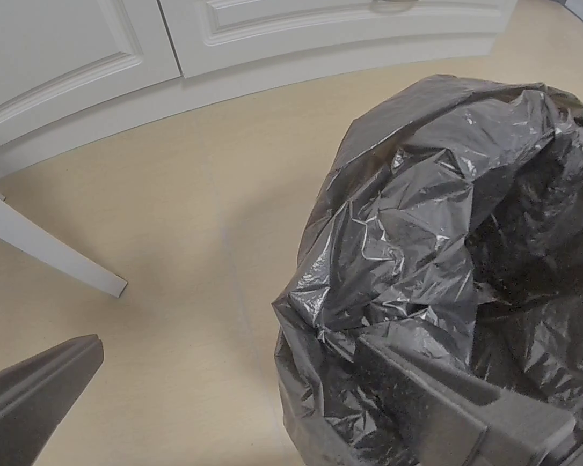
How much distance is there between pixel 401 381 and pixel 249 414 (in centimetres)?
28.1

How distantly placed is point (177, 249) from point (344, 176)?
0.999 ft

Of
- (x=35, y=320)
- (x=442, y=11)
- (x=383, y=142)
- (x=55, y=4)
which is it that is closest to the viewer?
(x=383, y=142)

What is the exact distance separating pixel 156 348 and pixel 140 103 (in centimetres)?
40.4

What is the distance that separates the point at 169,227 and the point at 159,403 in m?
0.240

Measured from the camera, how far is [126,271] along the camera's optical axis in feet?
1.136

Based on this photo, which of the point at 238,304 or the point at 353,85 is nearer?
the point at 238,304

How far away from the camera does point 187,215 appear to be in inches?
15.29

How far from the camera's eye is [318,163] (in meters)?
0.439

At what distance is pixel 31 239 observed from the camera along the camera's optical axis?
17.1cm

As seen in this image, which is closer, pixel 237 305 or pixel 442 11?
pixel 237 305

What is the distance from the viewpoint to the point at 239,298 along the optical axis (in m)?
0.347

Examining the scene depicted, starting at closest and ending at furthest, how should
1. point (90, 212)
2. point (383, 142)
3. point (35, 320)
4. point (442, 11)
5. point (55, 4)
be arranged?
point (383, 142) < point (55, 4) < point (35, 320) < point (90, 212) < point (442, 11)

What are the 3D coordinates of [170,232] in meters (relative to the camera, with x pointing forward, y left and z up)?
(0.375, 0.173, -0.001)

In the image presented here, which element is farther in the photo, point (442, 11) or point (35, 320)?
point (442, 11)

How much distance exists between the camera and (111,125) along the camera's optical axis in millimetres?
419

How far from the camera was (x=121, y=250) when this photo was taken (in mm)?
358

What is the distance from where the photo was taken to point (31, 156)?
384 mm

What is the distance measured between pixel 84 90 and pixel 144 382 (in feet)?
1.464

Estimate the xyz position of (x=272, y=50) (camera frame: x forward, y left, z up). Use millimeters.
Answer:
(413, 21, 307)

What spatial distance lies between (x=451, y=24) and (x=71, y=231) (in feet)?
2.804

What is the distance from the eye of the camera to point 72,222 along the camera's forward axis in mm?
367

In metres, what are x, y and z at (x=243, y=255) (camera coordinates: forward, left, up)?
(0.371, 0.063, -0.031)
